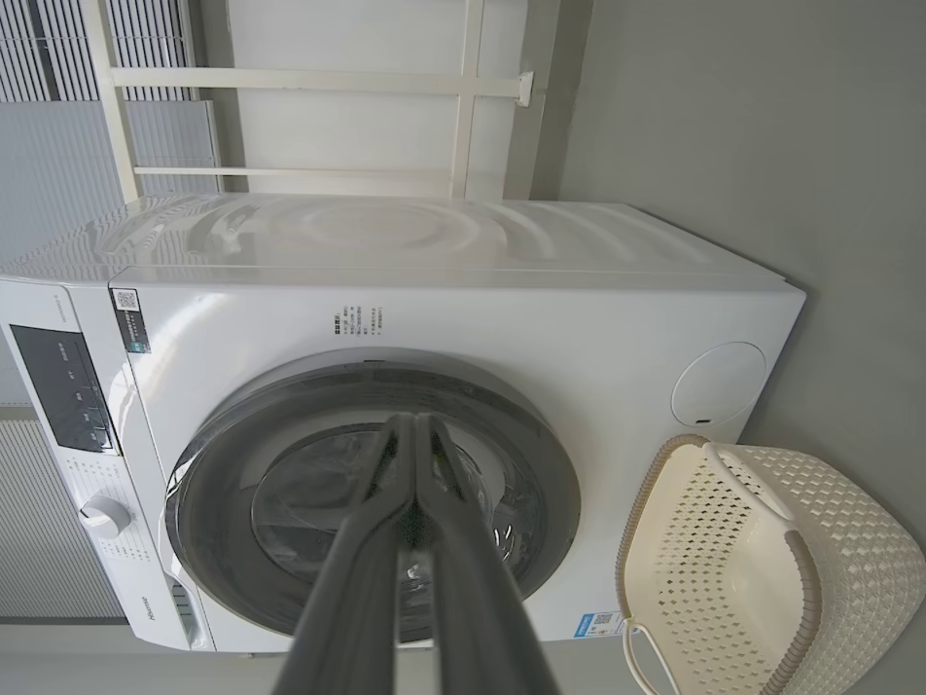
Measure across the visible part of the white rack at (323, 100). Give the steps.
Real size ≈ 85.1 cm
Opposite edges: (101, 100), (529, 100)
Size in the image = 529 - 101 = 428 px
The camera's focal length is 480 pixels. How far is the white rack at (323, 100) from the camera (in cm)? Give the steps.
Depth = focal length * real size / size in the image = 480 * 85.1 / 428 = 95.4 cm
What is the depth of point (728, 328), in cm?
45.7
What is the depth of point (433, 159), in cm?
110.4
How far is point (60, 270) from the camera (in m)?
0.428
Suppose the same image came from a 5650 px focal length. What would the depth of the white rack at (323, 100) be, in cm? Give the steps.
Depth = focal length * real size / size in the image = 5650 * 85.1 / 428 = 1123.4 cm
